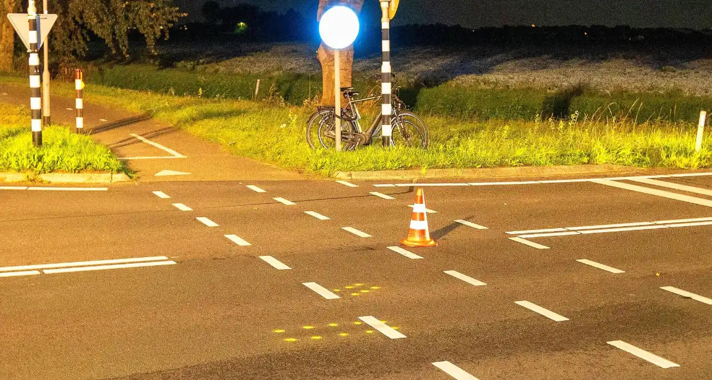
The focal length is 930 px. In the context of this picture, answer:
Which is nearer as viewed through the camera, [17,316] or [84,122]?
[17,316]

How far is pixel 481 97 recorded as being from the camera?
32.2m

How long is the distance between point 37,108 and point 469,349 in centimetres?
1103

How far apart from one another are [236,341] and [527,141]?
13.0 metres

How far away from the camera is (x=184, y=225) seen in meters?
10.3

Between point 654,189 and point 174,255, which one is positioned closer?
point 174,255

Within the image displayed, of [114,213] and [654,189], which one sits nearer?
[114,213]

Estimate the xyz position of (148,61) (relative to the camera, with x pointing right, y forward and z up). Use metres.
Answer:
(-11.45, 51.38, 7.06)

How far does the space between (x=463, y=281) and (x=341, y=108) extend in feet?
29.9

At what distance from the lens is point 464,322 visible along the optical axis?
6.55 m

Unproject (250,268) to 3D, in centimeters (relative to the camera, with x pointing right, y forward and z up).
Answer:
(-93, 827, -69)

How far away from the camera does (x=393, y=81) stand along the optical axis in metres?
16.6

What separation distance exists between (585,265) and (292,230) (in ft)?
10.5

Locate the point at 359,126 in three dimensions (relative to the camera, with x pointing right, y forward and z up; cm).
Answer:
(6, 1664, 112)

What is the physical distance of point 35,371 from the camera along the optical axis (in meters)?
5.45

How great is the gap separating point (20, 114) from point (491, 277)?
760 inches

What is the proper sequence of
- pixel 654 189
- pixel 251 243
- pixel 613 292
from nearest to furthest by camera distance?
pixel 613 292 → pixel 251 243 → pixel 654 189

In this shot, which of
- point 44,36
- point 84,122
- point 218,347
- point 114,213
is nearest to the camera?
point 218,347

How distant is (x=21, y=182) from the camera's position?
13.6m

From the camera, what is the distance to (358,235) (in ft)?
32.3

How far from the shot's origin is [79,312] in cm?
676

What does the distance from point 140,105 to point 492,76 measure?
55.7 ft

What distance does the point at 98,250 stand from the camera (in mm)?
8969
